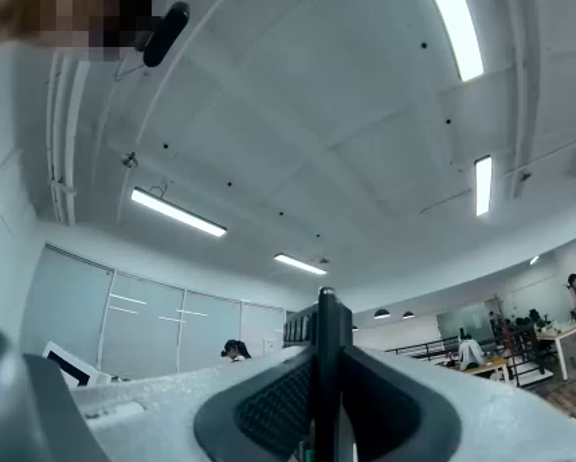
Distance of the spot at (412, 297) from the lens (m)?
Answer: 3.40
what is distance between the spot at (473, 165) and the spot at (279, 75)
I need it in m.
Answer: 3.07
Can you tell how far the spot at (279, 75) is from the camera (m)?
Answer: 1.85
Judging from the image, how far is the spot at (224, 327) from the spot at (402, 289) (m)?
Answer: 3.48
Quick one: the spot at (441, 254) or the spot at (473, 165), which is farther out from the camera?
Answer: spot at (441, 254)
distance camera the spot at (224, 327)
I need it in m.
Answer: 3.28
